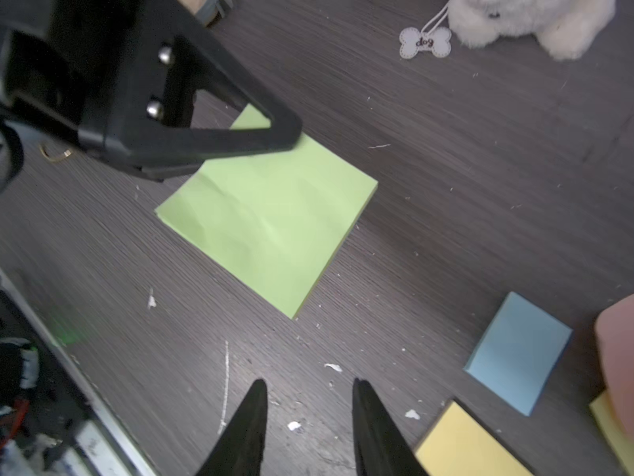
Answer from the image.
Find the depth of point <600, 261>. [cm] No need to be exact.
23 centimeters.
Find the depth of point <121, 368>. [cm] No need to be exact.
28 centimeters.
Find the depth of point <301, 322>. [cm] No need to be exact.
26 centimeters.
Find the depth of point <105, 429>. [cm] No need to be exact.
27 centimeters.
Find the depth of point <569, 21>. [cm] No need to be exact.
25 centimeters.
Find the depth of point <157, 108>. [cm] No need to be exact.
11 centimeters.
